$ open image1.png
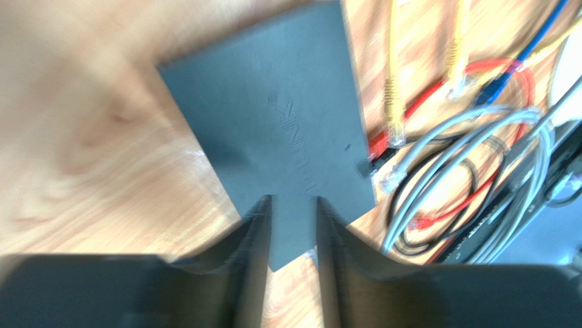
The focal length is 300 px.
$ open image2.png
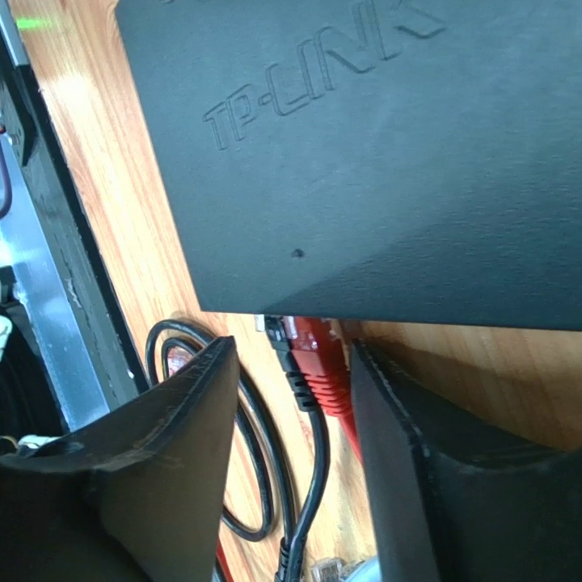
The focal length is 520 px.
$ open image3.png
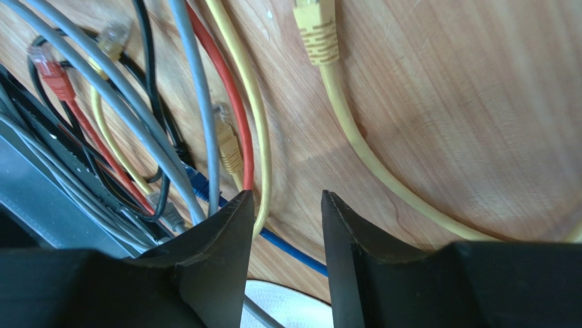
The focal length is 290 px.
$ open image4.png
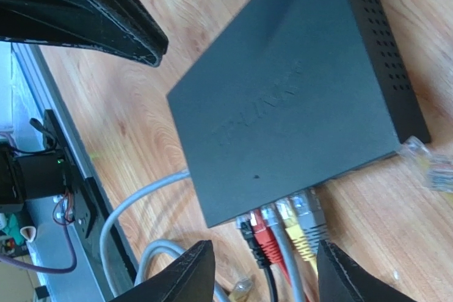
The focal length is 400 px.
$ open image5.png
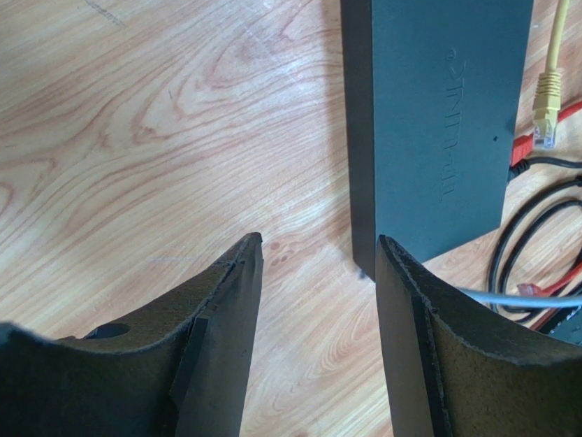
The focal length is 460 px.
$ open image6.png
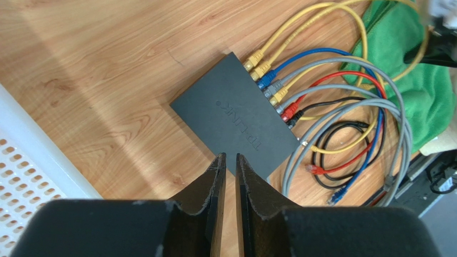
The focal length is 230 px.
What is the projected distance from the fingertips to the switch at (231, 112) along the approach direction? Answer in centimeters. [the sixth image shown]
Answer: 12.6 cm
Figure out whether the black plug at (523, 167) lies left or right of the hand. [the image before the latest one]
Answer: right
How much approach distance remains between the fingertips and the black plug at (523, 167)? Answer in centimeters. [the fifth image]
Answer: 12.6 cm
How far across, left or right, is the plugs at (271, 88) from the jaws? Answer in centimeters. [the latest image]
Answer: 5.2 cm right
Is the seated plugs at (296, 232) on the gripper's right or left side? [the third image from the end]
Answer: right
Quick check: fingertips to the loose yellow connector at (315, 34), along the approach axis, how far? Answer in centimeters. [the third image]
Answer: 2.4 cm
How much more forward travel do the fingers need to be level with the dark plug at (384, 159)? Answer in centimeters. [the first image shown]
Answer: 7.6 cm
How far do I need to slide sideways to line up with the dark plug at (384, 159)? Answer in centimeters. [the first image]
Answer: 7.2 cm right
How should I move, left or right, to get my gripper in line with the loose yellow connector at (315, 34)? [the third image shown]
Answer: right
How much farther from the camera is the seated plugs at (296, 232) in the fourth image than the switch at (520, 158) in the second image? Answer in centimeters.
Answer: 15.3 cm
